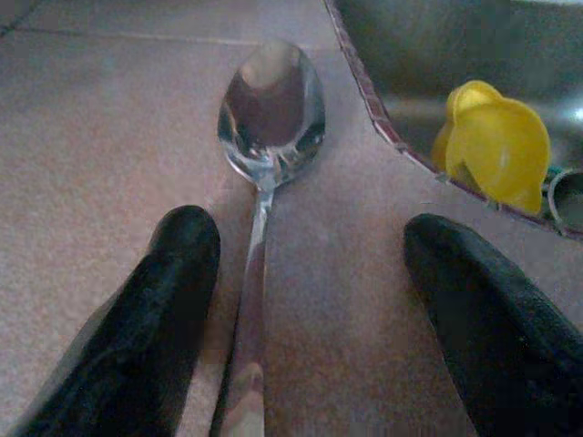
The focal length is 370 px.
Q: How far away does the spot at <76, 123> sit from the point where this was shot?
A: Approximately 143 millimeters
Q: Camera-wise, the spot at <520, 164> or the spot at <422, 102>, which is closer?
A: The spot at <520, 164>
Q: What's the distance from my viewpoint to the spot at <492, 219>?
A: Approximately 129 millimeters
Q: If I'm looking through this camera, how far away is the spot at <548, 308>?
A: Approximately 62 millimeters
